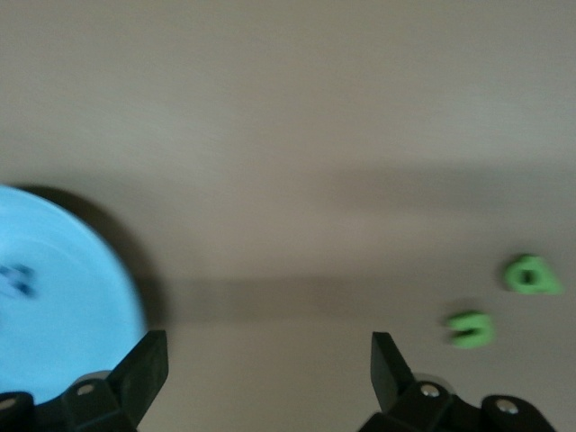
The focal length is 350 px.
The along-axis distance from the fingertips to the blue plate located at (73, 315) works out to 9.3 cm.
Measured sideways from the fingers, the position of the blue plate located at (73, 315) is 15.2 cm left.
